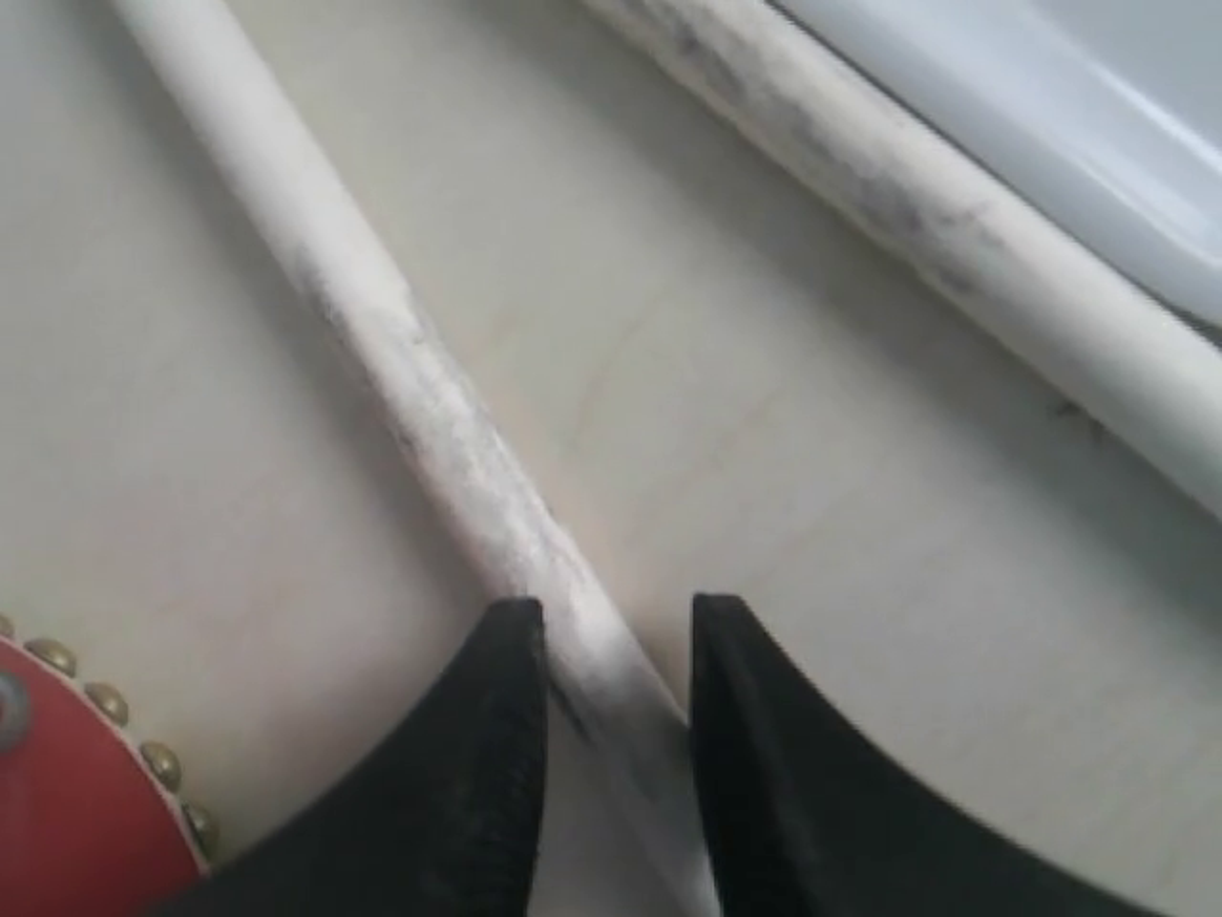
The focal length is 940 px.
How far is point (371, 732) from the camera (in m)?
0.14
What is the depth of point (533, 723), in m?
0.10
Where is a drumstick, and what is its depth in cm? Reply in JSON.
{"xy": [617, 702], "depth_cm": 12.1}
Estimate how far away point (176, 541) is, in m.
0.15
